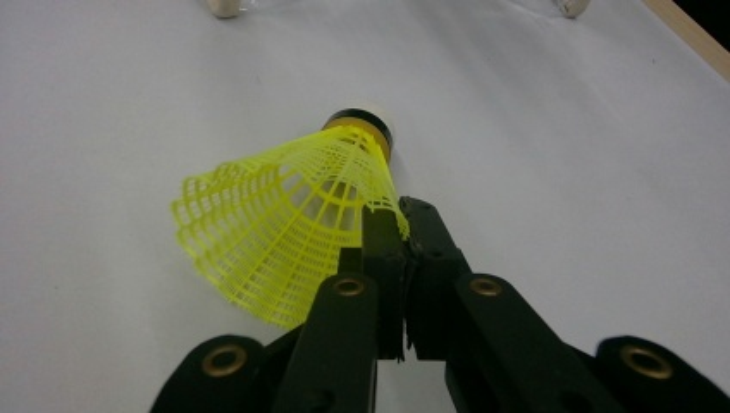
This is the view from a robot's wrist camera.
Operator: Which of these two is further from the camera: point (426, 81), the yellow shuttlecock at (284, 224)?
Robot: point (426, 81)
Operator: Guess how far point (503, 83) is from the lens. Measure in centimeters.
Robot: roughly 19.6 centimeters
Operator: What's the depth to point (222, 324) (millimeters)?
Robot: roughly 111 millimeters
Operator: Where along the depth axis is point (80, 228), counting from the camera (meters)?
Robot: roughly 0.116 meters
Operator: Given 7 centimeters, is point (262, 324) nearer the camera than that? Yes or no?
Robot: no
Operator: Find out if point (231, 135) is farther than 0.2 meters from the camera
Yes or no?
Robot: no
